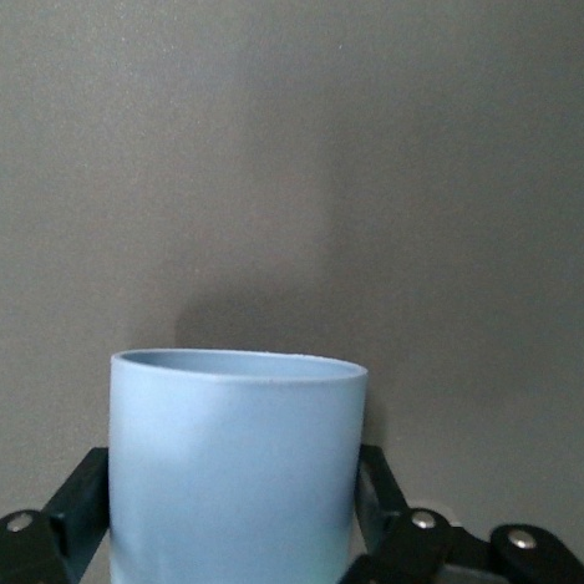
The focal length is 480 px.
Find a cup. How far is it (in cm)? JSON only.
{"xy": [235, 442], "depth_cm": 11.8}
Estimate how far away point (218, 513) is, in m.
0.119
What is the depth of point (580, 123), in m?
0.188
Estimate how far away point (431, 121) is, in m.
0.188
